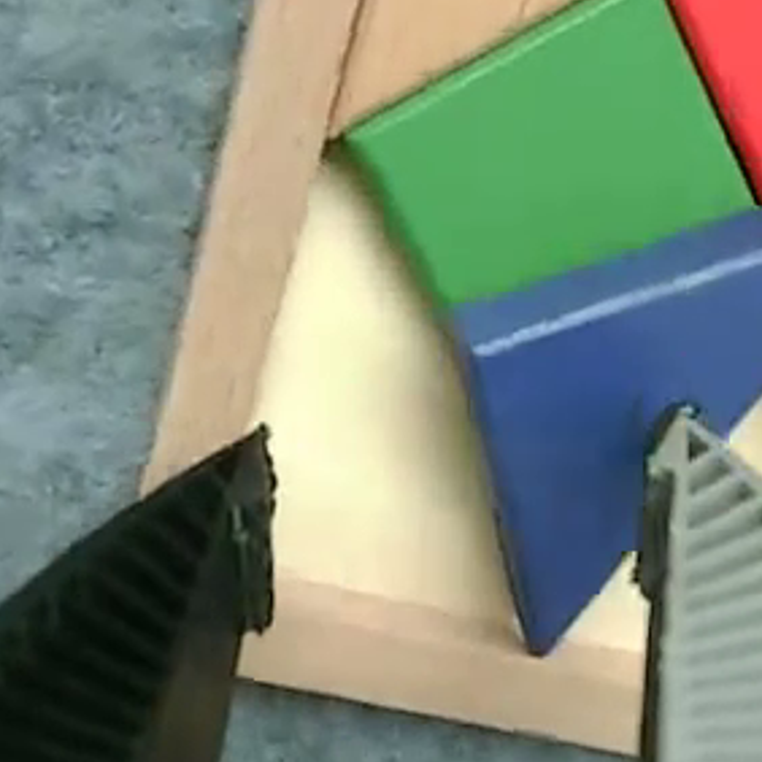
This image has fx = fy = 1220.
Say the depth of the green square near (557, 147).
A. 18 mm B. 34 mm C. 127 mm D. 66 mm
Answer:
C. 127 mm
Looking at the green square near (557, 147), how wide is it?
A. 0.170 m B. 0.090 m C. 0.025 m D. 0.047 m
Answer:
C. 0.025 m
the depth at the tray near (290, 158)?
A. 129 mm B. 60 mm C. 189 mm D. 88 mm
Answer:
A. 129 mm
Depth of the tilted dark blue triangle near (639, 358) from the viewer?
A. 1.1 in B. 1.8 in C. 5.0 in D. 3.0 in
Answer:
C. 5.0 in
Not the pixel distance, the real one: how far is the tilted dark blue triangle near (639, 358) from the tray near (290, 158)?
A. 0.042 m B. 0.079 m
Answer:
A. 0.042 m
